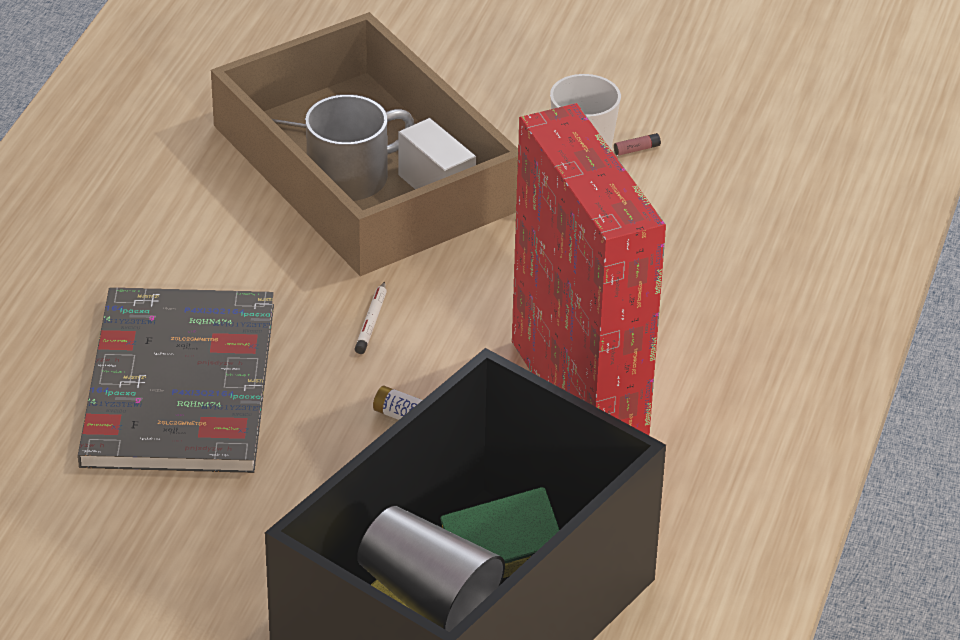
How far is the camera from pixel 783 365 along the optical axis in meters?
2.792

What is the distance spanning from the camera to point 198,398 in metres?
2.716

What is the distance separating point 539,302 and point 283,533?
445 millimetres

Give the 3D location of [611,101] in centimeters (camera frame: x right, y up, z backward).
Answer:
(13.7, 22.8, -295.4)

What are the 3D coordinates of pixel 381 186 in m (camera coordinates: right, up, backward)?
(-0.104, 0.141, -2.983)

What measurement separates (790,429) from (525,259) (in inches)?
11.96

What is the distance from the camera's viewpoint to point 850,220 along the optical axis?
2.965m

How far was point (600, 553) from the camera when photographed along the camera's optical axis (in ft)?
8.017

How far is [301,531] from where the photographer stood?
240.0cm

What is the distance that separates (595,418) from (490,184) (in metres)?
0.495

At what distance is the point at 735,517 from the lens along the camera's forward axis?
2632mm

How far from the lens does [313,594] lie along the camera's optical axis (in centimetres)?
237.2

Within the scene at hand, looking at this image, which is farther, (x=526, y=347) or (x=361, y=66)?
(x=361, y=66)

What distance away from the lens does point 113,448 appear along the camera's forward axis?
266.2cm

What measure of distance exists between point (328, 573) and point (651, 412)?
1.665ft

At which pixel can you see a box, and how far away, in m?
(585, 267), 2.558 m

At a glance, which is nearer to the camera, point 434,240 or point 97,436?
point 97,436

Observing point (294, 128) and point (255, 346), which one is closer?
point (255, 346)

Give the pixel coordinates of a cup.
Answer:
[429,566]
